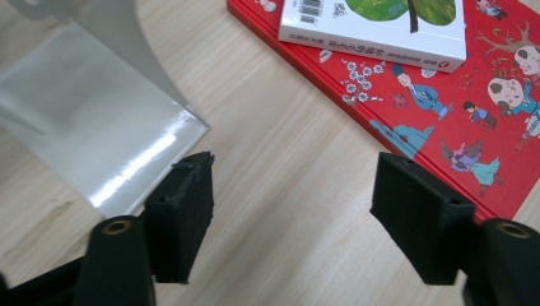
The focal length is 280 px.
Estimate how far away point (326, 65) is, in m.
0.20
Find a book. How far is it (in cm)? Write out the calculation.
Position in the image: (405, 32)
Edges: (278, 36), (464, 36)
Span in the image = 464 - 278 = 186 px
Real span: about 13.0 cm
Depth = focal length * real span / span in the image = 280 * 13.0 / 186 = 19.6 cm
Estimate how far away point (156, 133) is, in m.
0.18
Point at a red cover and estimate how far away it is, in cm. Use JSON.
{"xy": [476, 147], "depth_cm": 18.5}
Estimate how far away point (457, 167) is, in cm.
18.1
